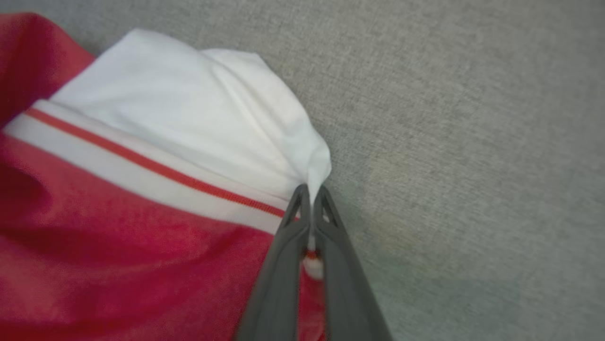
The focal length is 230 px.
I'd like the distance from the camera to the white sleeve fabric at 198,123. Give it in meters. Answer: I'd estimate 0.103 m.
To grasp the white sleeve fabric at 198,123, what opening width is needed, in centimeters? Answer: roughly 5.4 cm
